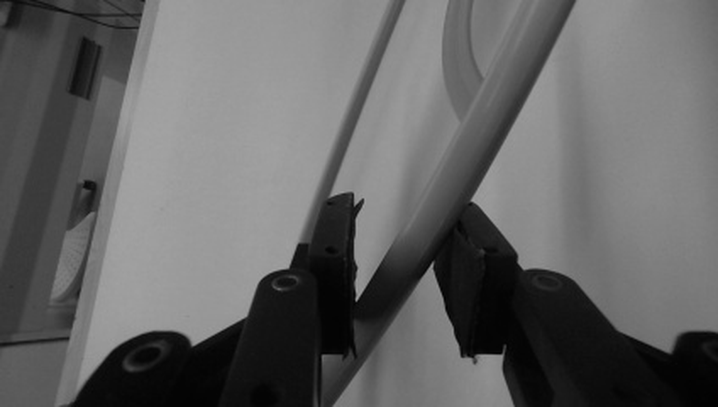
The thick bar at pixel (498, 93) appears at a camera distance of 7.8cm.
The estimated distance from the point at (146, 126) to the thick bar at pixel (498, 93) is 41.2cm.
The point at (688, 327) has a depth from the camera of 13.0cm.
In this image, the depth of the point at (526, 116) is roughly 17.6cm.
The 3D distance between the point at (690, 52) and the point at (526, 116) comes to 6.3cm.
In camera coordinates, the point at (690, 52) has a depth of 14.6cm.
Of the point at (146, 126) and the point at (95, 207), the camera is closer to the point at (146, 126).
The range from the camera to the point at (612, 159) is 15.3cm.
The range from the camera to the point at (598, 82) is 16.2cm.
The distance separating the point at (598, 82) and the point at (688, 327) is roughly 10.4cm.
